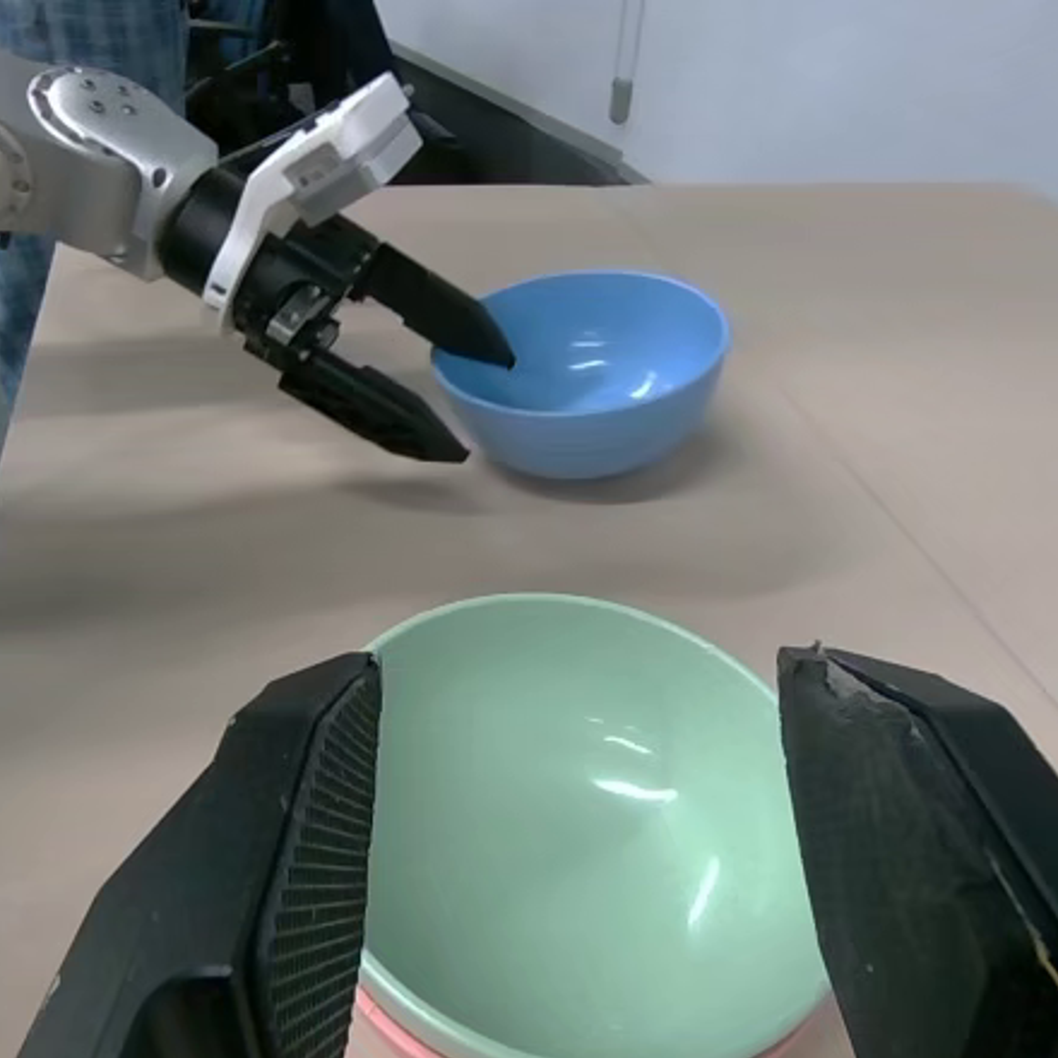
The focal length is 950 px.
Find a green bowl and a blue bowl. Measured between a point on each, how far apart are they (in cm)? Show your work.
Green bowl: at (590, 914), depth ≈ 25.6 cm
Blue bowl: at (616, 349), depth ≈ 45.3 cm
Gap in the image plane ≈ 20.3 cm
Depth gap = 45.3 − 25.6 = 19.7 cm
Straight-line distance = √(gap in the image plane² + depth gap²) = √(20.3² + 19.7²) = 28.3 cm
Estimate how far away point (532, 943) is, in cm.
25.0
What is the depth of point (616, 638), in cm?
26.9
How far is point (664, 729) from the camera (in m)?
0.273
